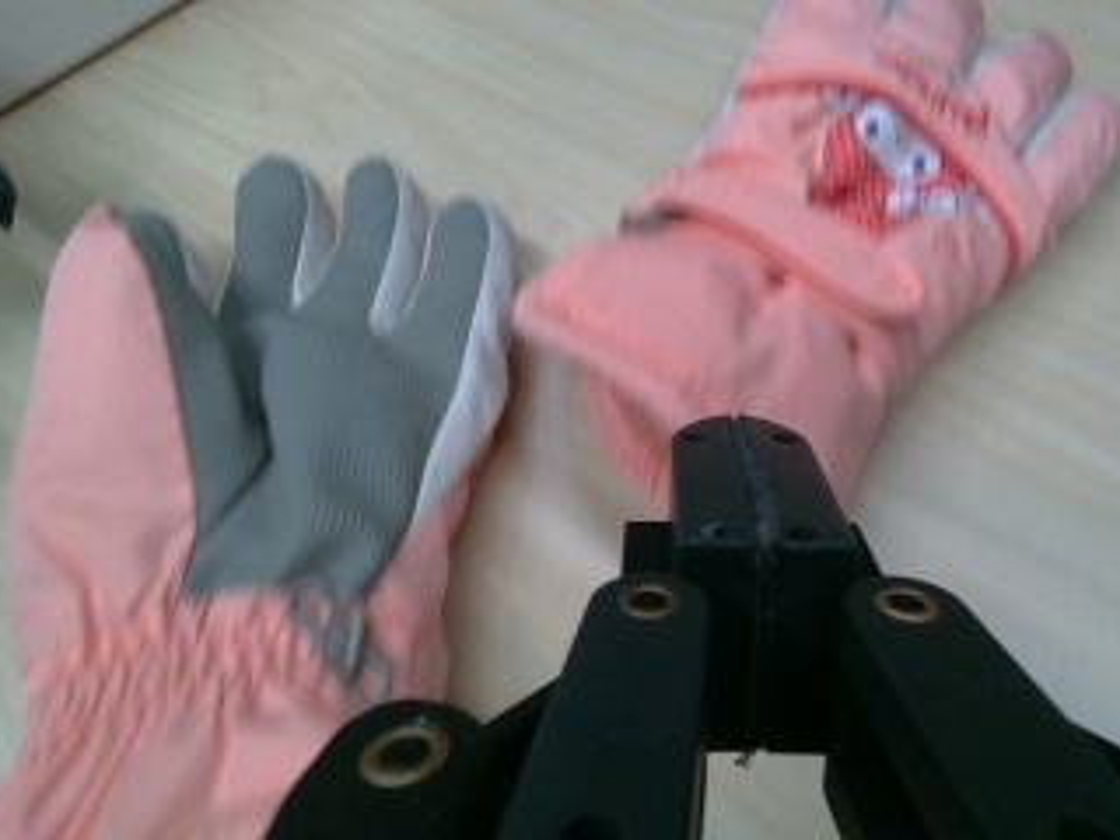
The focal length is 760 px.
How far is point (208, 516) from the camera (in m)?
0.16
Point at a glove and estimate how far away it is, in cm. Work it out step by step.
Pixel: (253, 435)
Edges: (14, 471), (445, 546)
Span in pixels = √((445 − 14)² + (546 − 471)²) = 437 px
True span ≈ 9.2 cm
Depth = focal length × true span ÷ span in pixels = 760 × 9.2 ÷ 437 = 16.0 cm
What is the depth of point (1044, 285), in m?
0.21
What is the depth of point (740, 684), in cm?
7.8
